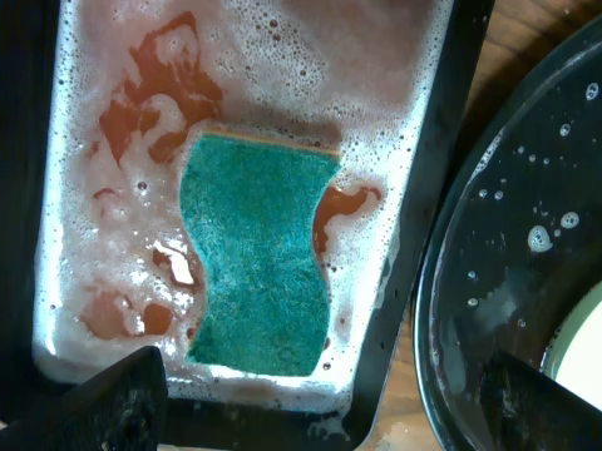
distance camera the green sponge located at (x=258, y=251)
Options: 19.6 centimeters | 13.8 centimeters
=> 19.6 centimeters
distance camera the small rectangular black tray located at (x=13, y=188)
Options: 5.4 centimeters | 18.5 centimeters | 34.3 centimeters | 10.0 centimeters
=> 18.5 centimeters
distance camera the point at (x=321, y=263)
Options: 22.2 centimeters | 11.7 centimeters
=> 22.2 centimeters
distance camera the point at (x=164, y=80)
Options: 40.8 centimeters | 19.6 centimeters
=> 19.6 centimeters
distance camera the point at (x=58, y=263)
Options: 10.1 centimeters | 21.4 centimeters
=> 21.4 centimeters
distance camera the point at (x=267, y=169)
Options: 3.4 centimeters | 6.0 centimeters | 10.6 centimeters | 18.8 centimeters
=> 18.8 centimeters
